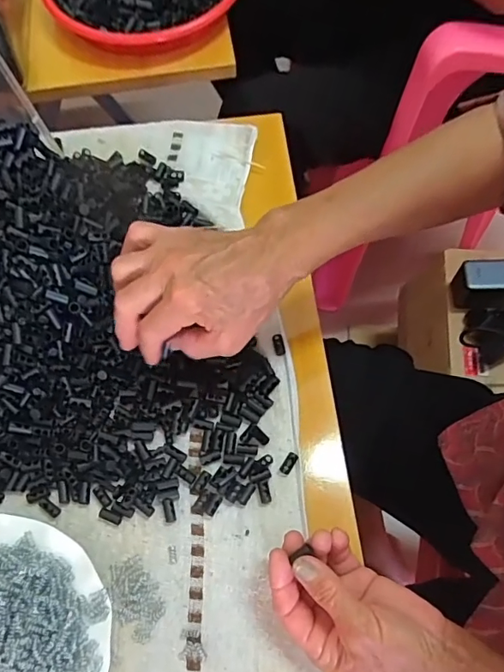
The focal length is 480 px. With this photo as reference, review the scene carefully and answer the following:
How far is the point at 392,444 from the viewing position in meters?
0.489

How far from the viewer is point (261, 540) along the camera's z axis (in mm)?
361

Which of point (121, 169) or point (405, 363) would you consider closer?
point (405, 363)

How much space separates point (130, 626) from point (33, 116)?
44.5 centimetres

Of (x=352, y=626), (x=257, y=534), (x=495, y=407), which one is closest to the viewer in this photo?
(x=352, y=626)

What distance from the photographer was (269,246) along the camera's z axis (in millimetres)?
367

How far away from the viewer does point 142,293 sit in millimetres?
363

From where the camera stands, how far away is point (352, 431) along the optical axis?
0.488m

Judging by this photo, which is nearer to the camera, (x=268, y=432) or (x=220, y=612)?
(x=220, y=612)

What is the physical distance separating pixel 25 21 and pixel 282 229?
545 mm

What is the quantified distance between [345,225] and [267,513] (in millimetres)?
226

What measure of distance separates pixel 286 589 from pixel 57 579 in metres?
0.175

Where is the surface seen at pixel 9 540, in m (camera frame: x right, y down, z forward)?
(-0.192, 0.162, 0.339)

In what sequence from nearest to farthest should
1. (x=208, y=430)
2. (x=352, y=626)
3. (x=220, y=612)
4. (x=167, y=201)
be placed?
(x=352, y=626)
(x=220, y=612)
(x=208, y=430)
(x=167, y=201)

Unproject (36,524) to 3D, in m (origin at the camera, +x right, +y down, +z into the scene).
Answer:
(-0.172, 0.151, 0.346)

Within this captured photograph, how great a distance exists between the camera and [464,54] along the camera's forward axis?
662 millimetres

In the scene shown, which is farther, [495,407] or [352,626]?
[495,407]

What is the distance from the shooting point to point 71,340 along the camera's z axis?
1.396 feet

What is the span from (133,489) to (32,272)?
0.646ft

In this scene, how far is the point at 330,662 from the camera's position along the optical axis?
28.1 centimetres

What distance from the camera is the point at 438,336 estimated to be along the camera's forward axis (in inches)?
31.95

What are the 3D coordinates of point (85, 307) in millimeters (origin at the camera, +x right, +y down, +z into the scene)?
(-144, -16, 423)

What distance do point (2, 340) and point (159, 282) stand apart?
0.493ft
